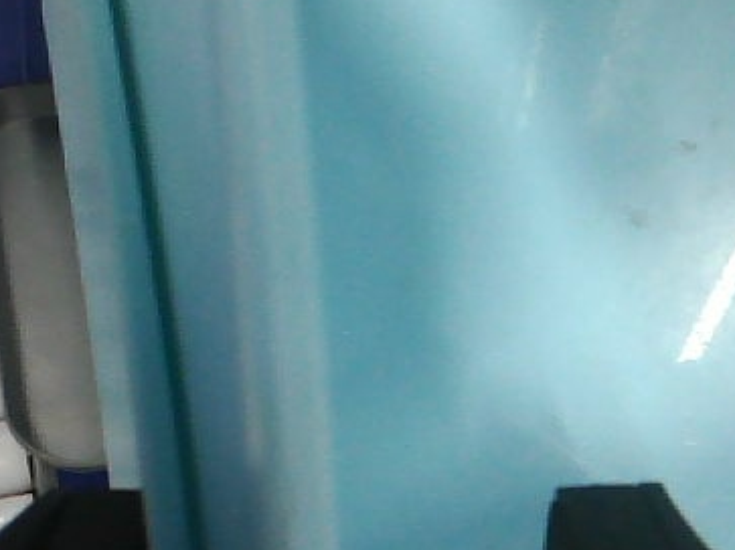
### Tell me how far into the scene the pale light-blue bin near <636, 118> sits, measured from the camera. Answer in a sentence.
The scene depth at the pale light-blue bin near <636, 118> is 18.9 cm.

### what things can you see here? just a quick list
light blue plastic surface, grey rounded tray-like object, black gripper tips

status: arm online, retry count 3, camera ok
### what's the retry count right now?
3 retries

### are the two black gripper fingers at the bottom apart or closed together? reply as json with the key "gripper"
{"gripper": "apart"}

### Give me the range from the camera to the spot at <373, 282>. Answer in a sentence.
The distance between the lens and the spot at <373, 282> is 18.3 cm.

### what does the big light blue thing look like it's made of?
it looks like smooth, shiny plastic.

